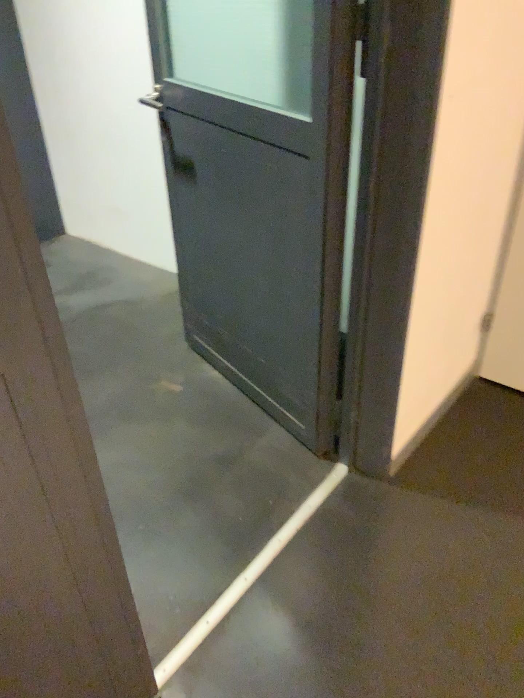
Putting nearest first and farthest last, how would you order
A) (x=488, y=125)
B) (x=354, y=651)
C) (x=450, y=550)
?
(x=354, y=651), (x=488, y=125), (x=450, y=550)

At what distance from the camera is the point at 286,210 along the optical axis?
1569 millimetres

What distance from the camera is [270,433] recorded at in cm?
201

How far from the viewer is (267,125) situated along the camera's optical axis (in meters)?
1.51

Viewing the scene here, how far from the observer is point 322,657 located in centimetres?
138

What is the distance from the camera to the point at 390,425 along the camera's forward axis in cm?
172

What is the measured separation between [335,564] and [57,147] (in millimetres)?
2670

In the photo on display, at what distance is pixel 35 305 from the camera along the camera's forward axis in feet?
2.38

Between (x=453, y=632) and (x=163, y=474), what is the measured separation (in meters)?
0.94

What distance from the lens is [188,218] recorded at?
6.74 ft

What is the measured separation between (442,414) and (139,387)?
1.13m

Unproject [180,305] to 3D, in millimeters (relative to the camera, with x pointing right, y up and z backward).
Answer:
(-330, 148, -2396)

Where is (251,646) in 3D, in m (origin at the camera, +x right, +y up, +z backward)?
(-0.02, -0.73, -1.40)

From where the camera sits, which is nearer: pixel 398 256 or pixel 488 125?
pixel 398 256

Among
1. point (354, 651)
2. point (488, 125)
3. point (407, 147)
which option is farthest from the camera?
point (488, 125)

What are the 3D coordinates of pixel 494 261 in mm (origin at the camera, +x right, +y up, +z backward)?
(787, 269, -1976)

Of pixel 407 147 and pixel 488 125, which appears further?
pixel 488 125

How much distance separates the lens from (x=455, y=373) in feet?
6.90

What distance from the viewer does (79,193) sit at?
3.27 m

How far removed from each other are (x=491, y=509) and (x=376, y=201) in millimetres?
982

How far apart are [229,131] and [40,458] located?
115 centimetres

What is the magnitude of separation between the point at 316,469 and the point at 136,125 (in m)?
1.84

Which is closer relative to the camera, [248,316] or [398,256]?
[398,256]
